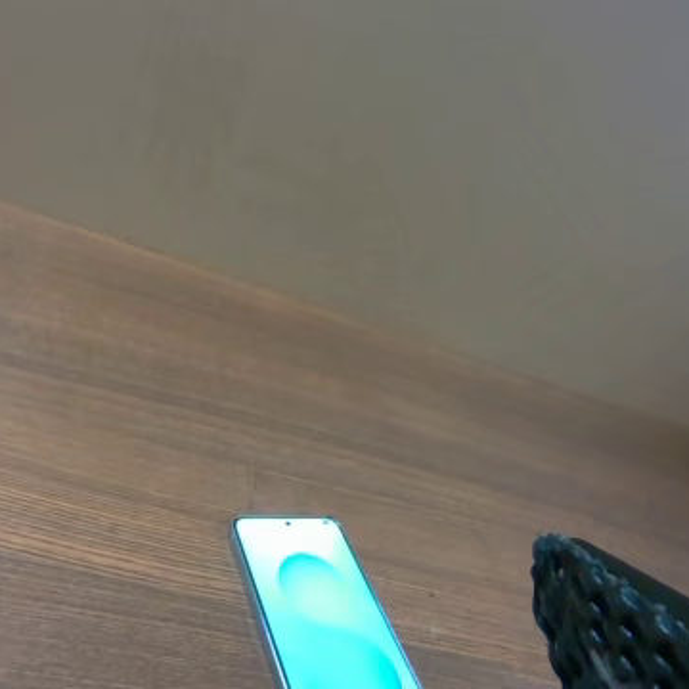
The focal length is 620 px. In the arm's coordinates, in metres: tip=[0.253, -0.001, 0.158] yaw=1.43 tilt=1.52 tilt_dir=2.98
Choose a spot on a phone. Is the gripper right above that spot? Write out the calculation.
Phone: at (330, 640)
Where the gripper would land: below the picture
Error right in the picture ≈ 0.100 m
Error up in the picture ≈ 0.122 m
Picture right, in the arm's axes = (cos(yaw), sin(yaw)) = (cos(1.43), sin(1.43)) = (0.140, 0.990)
Picture up, in the arm's axes = (-sin(yaw), cos(yaw)) = (-0.990, 0.140)
Move = error right * picture right + error up * picture up = 0.100 * (0.140, 0.990) + 0.122 * (-0.990, 0.140) = (-0.107, 0.116) m
Goal = tip + move = (0.253, -0.001) + (-0.107, 0.116) = (0.146, 0.115) m
Distance to move = sqrt((-0.107)^2 + 0.116^2) = 0.158 m
Lined up (within 0.02 m)? 0.158 >= 0.02, so no
